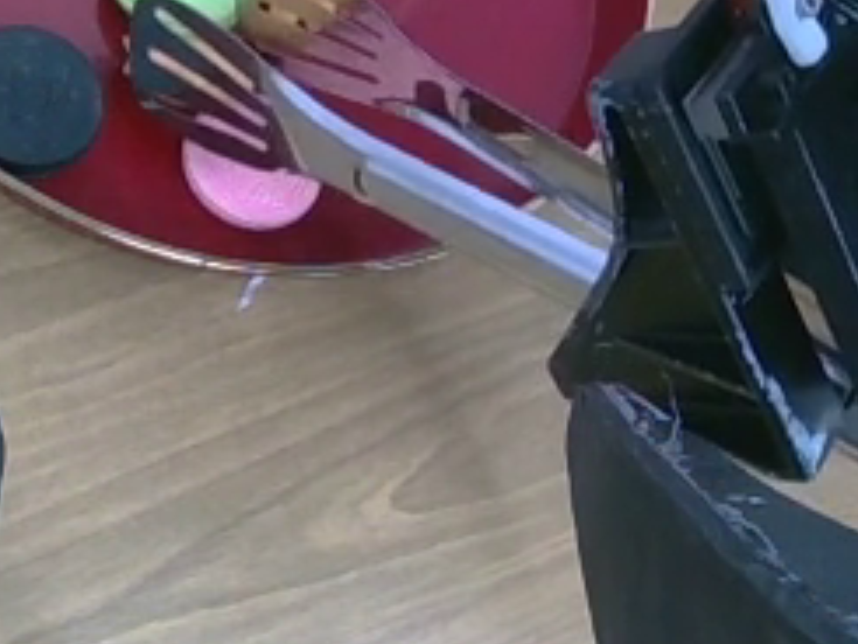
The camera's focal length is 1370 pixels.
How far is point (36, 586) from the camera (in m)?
0.36
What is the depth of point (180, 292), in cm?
40.1
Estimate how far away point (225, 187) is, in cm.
40.8
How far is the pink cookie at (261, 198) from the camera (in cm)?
41.3
